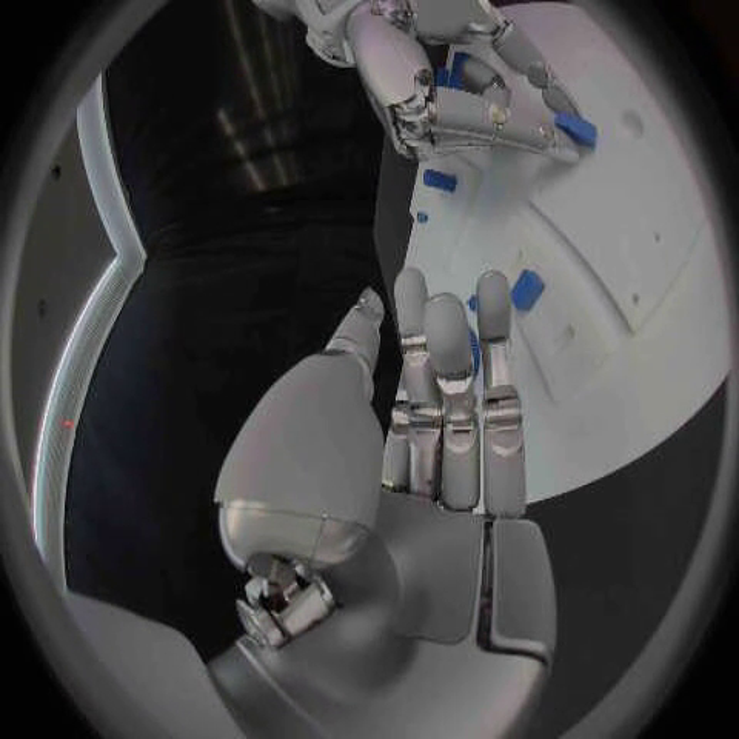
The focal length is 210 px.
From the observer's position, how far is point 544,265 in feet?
0.364

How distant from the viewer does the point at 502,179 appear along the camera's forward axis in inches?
5.22

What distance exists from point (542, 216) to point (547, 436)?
0.419 ft

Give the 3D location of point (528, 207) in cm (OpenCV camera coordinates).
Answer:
(11.9, -9.9, 11.4)

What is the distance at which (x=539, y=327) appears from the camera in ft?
0.401

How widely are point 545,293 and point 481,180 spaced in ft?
0.385

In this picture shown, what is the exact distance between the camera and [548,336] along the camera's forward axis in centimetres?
11.5

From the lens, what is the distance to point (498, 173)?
136 mm

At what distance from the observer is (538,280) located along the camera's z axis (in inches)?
4.41

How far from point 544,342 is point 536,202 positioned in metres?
0.082

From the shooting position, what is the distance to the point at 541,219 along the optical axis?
106mm

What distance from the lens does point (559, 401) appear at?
109 millimetres

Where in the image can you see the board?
(588, 357)

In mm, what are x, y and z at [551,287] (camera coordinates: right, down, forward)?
(123, -46, 107)
